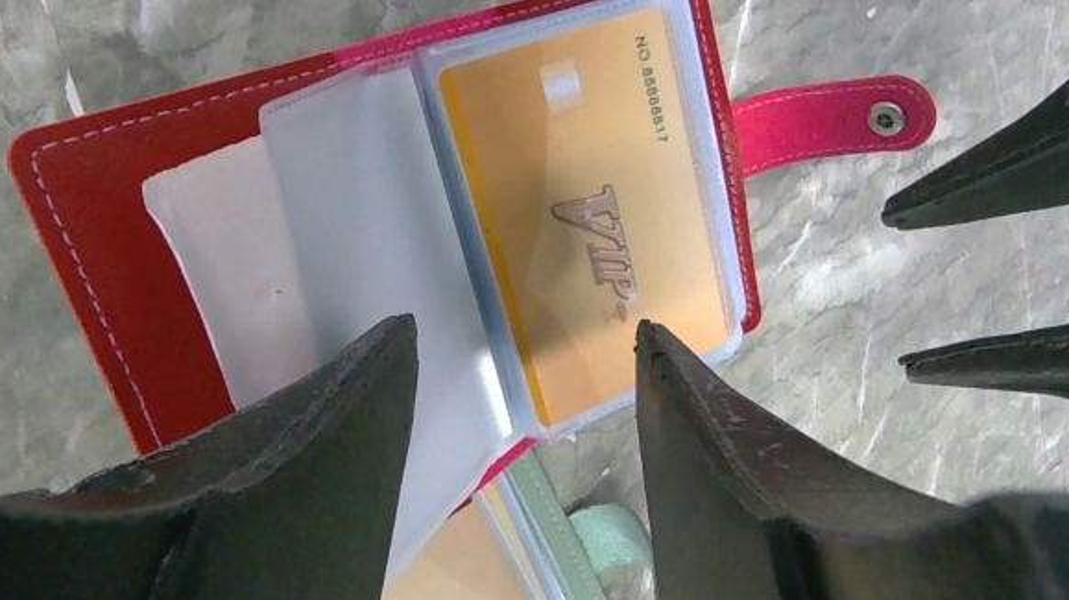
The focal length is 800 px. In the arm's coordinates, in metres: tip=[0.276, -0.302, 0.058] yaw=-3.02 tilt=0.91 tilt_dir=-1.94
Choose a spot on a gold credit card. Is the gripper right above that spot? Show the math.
Gold credit card: at (562, 106)
Where the gripper would land: (460, 306)
Gap right in the image ≈ 0.020 m
Gap up in the image ≈ 0.044 m
Image right, in the arm's axes = (cos(yaw), sin(yaw)) = (cos(-3.02), sin(-3.02)) = (-0.993, -0.121)
Image up, in the arm's axes = (-sin(yaw), cos(yaw)) = (0.121, -0.993)
Move = gap right × image right + gap up × image up = 0.020 × (-0.993, -0.121) + 0.044 × (0.121, -0.993) = (-0.015, -0.046) m
Target = tip + move = (0.276, -0.302) + (-0.015, -0.046) = (0.261, -0.348) m
Distance to move = √((-0.015)² + (-0.046)²) = 0.048 m
Lined up (within 0.02 m)? 0.048 ≥ 0.02, so no
